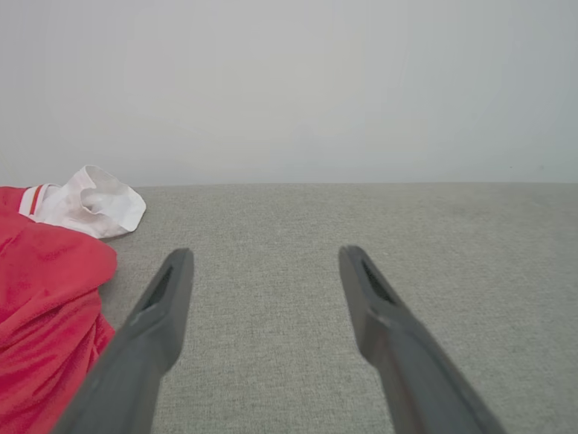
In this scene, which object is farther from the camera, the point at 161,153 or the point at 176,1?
the point at 161,153

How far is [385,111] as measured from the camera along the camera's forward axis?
0.65m

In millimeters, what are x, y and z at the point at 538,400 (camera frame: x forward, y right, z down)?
(234, 152, 112)

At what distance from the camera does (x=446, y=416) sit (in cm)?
6.3

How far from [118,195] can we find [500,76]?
635 mm

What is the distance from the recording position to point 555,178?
2.556 feet

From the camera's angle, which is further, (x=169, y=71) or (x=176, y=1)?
(x=169, y=71)

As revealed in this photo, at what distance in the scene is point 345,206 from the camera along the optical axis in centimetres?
42.5

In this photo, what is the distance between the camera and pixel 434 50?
598 mm

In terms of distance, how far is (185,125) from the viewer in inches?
24.19

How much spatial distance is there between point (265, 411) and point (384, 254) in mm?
177

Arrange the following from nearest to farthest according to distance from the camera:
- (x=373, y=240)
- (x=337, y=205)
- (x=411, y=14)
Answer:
1. (x=373, y=240)
2. (x=337, y=205)
3. (x=411, y=14)

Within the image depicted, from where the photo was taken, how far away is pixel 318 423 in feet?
0.70

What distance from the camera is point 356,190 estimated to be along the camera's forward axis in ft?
1.54

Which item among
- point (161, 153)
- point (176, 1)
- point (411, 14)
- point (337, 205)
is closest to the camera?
point (337, 205)

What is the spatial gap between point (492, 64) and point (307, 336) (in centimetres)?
59.3

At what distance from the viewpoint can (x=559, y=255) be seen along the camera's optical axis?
0.36 metres

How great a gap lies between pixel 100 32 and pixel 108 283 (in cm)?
40.8

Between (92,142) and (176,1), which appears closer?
(176,1)

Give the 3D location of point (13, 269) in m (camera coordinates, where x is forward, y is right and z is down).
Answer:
(0.230, -0.178, 0.034)

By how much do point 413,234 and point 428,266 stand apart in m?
0.05

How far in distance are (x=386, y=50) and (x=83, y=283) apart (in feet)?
1.79

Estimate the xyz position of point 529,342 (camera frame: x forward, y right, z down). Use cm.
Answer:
(27.0, 16.8, 8.7)
